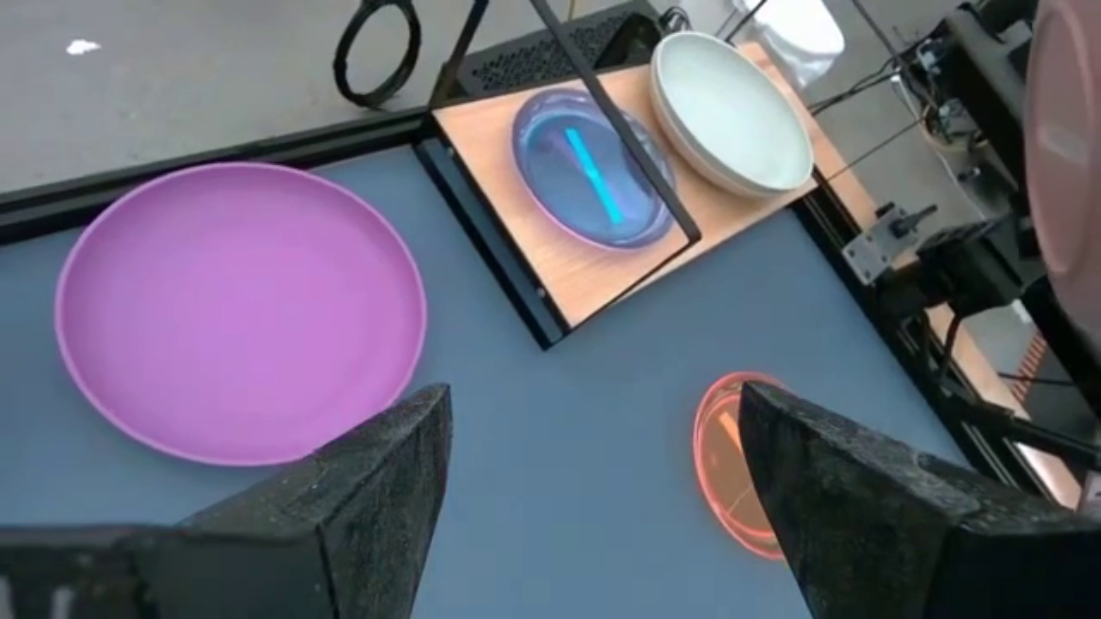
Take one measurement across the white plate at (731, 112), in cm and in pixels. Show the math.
Real size ≈ 18.9 cm
Edges: (657, 48), (796, 187)
Apparent size = √((796 − 657)² + (187 − 48)²) = 197 px
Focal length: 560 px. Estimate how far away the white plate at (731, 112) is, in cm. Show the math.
Depth = focal length × real size / apparent size = 560 × 18.9 / 197 = 53.7 cm
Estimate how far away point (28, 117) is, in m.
1.101
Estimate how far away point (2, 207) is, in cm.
30.2
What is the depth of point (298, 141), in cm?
39.5
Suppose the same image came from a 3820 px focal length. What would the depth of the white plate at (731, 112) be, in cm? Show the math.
Depth = focal length × real size / apparent size = 3820 × 18.9 / 197 = 366.5 cm
